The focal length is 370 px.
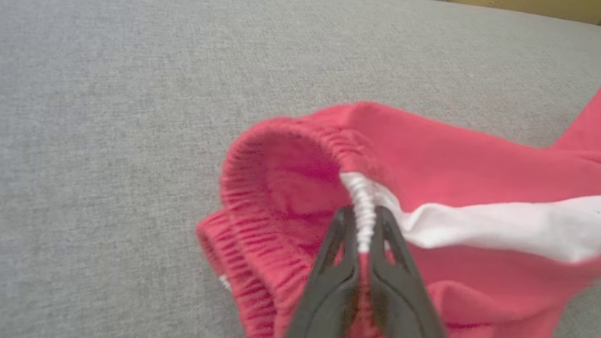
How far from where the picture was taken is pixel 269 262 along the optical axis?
112 millimetres

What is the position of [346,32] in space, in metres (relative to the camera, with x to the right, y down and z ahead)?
(0.035, -0.100, 0.274)

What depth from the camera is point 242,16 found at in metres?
0.267

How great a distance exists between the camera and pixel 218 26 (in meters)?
0.252

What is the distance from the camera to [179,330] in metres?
0.133

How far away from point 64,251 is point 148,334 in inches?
1.73

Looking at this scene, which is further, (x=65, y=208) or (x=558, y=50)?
(x=558, y=50)

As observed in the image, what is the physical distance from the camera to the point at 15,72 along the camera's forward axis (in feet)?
0.646

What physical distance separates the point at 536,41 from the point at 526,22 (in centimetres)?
5.4

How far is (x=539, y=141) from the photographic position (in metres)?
0.228

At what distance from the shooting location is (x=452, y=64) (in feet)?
0.884

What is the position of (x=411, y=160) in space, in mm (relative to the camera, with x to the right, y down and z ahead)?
(43, -3, 140)

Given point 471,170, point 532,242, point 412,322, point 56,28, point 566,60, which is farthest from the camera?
point 566,60

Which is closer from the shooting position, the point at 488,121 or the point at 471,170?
the point at 471,170

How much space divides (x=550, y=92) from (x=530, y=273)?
0.211 meters

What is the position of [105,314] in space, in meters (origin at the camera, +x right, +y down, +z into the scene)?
(-0.065, 0.049, 0.134)

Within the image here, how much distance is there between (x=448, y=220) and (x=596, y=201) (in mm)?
79

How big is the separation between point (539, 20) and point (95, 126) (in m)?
0.463

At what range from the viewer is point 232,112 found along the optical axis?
19.9cm

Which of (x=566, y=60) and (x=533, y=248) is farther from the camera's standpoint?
(x=566, y=60)

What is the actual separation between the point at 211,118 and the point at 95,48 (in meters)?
0.078

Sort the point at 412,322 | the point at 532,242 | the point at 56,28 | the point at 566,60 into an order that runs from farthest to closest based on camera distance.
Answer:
1. the point at 566,60
2. the point at 56,28
3. the point at 532,242
4. the point at 412,322

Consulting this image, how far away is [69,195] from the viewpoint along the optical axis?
15.8 centimetres
